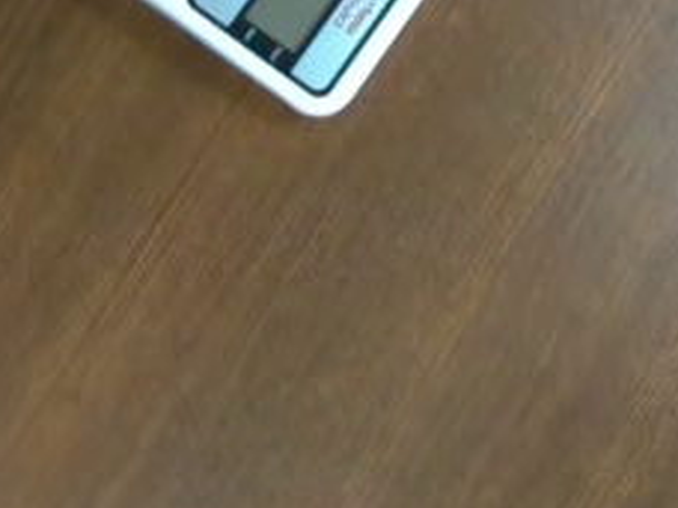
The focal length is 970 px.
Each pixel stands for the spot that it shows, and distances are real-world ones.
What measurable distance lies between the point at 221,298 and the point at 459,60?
114 millimetres

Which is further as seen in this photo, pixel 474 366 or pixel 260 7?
pixel 474 366

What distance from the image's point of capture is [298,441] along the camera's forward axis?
328 millimetres

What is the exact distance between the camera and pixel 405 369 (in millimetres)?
328

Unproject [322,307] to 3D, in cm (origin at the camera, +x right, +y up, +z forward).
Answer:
(-0.6, -1.7, 32.7)

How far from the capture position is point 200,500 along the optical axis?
1.073 ft

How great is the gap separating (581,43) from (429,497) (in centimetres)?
16.1

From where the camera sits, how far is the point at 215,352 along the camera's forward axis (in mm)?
326

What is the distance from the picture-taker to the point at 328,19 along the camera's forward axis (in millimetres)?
308

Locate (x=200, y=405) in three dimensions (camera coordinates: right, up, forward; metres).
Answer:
(-0.046, -0.050, 0.326)

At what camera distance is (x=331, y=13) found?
308mm

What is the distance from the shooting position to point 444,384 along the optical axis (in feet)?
1.08

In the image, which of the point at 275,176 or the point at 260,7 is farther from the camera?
the point at 275,176

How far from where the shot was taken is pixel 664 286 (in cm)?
33.0

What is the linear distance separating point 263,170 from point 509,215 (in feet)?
0.28

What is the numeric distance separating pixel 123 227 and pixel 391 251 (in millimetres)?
90

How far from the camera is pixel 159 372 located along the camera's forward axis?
326 mm

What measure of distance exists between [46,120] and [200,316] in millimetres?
84

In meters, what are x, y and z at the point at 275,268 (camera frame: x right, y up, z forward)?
(-0.022, -0.004, 0.326)

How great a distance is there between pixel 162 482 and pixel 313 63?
0.15 meters
